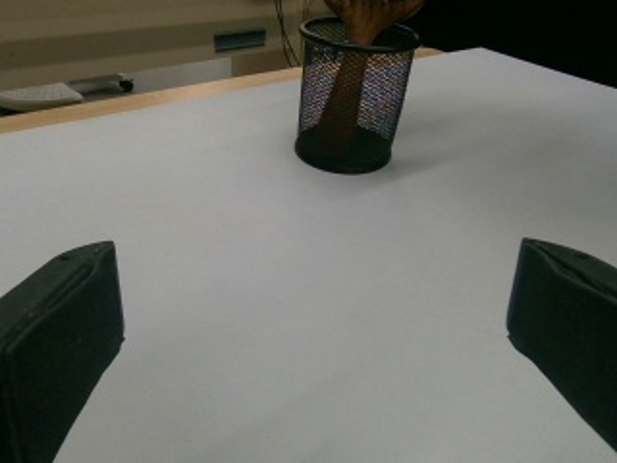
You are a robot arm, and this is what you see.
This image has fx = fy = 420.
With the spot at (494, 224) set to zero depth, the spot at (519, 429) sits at -12 centimeters.
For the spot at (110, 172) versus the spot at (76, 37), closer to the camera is the spot at (110, 172).
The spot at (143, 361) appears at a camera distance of 19 centimeters.
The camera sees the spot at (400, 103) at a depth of 33 centimeters.
